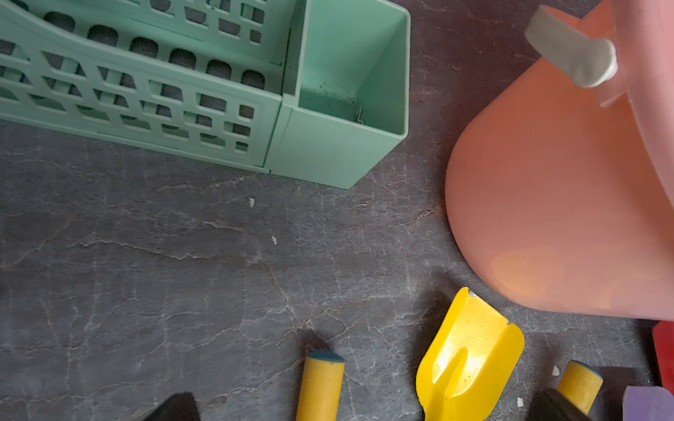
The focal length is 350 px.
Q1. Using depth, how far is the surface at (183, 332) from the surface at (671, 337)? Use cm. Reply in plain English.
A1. The direct distance between the surface at (183, 332) and the surface at (671, 337) works out to 45.3 cm.

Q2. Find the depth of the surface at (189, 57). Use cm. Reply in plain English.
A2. The distance between the lens and the surface at (189, 57) is 25.5 cm.

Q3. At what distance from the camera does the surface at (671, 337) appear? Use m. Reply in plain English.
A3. The camera sees the surface at (671, 337) at a depth of 0.330 m.

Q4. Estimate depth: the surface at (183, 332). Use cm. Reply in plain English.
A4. Seen from the camera, the surface at (183, 332) lies at a depth of 21.5 cm.

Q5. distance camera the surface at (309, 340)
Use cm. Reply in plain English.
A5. From the lens, the surface at (309, 340) is about 23.7 cm away.

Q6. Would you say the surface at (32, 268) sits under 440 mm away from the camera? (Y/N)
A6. Y

